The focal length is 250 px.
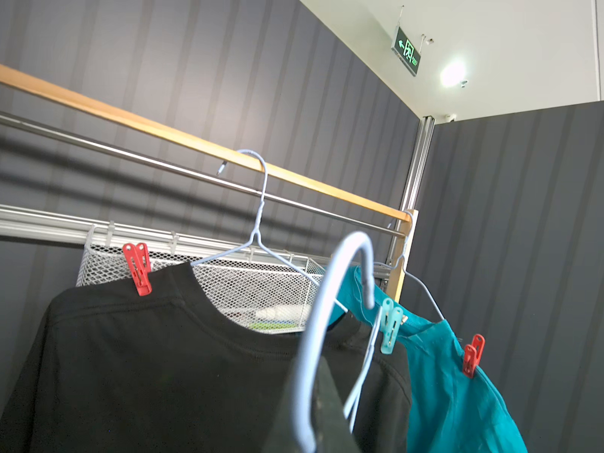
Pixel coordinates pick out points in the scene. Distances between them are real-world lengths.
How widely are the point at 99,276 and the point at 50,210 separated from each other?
0.457 ft

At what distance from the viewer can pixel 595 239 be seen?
504 mm

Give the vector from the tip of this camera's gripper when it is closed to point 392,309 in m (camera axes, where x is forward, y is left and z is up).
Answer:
(0.186, -0.099, -0.036)

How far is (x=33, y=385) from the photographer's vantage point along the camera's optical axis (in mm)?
263

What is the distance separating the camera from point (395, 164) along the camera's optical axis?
0.780 meters

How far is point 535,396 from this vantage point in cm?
53.8

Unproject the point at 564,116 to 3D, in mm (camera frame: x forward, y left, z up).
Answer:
(568, -603, 235)

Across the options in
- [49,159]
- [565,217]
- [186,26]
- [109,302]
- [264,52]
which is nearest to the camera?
[109,302]

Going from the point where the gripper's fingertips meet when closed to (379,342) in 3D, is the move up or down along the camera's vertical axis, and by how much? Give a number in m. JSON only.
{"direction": "down", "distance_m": 0.073}

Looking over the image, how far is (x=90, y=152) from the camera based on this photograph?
35.8 cm

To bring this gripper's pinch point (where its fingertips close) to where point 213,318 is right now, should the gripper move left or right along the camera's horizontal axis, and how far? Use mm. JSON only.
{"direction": "left", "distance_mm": 97}

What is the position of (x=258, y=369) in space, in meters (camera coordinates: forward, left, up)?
(0.274, 0.046, -0.143)

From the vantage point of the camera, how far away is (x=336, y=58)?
22.56 inches

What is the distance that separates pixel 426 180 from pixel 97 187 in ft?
2.682

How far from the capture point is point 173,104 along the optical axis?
0.402m

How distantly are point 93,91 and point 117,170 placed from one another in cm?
9.8

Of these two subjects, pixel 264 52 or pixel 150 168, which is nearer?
pixel 150 168

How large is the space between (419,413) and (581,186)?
56.7 cm

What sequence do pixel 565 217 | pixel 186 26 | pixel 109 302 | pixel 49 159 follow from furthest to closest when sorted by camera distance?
pixel 565 217
pixel 186 26
pixel 49 159
pixel 109 302

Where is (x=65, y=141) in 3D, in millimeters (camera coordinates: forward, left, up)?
(224, 205, 69)

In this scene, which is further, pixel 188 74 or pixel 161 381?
pixel 188 74

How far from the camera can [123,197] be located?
1.278 feet

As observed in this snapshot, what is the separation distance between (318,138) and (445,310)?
55.9 cm

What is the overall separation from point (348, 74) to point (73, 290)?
24.78 inches

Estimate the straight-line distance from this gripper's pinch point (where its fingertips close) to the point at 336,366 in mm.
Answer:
209

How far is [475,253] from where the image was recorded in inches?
26.22

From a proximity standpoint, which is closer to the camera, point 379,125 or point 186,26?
point 186,26
